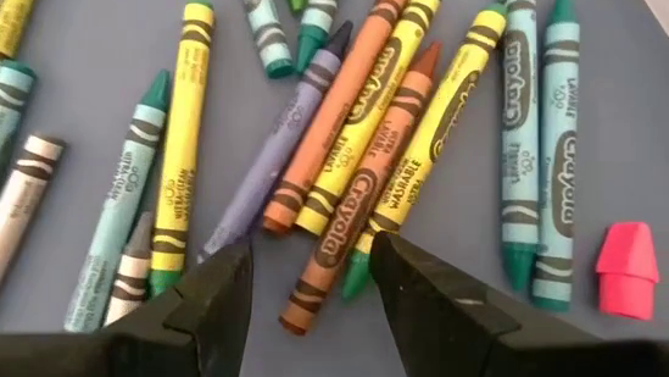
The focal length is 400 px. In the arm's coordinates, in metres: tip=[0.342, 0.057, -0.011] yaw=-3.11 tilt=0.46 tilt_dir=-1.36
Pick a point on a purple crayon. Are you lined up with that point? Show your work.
Purple crayon: pixel (277, 171)
Where the gripper would land: (321, 255)
Offset right in the image ≈ -0.012 m
Offset up in the image ≈ 0.023 m
Image right, in the arm's axes = (cos(yaw), sin(yaw)) = (cos(-3.11), sin(-3.11)) = (-1.000, -0.032)
Image up, in the arm's axes = (-sin(yaw), cos(yaw)) = (0.032, -1.000)
Move = offset right × image right + offset up × image up = -0.012 × (-1.000, -0.032) + 0.023 × (0.032, -1.000) = (0.013, -0.023) m
Goal = tip + move = (0.342, 0.057) + (0.013, -0.023) = (0.355, 0.034) m
Distance to move = √(0.013² + (-0.023)²) = 0.026 m
Lined up (within 0.02 m)? 0.026 ≥ 0.02, so no
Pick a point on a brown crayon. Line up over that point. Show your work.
Brown crayon: pixel (350, 215)
Where the gripper would land: (321, 255)
Offset right in the image ≈ 0.008 m
Offset up in the image ≈ 0.011 m
Image right, in the arm's axes = (cos(yaw), sin(yaw)) = (cos(-3.11), sin(-3.11)) = (-1.000, -0.032)
Image up, in the arm's axes = (-sin(yaw), cos(yaw)) = (0.032, -1.000)
Move = offset right × image right + offset up × image up = 0.008 × (-1.000, -0.032) + 0.011 × (0.032, -1.000) = (-0.008, -0.011) m
Goal = tip + move = (0.342, 0.057) + (-0.008, -0.011) = (0.334, 0.046) m
Distance to move = √((-0.008)² + (-0.011)²) = 0.014 m
Lined up already (within 0.02 m)? 0.014 < 0.02, so yes
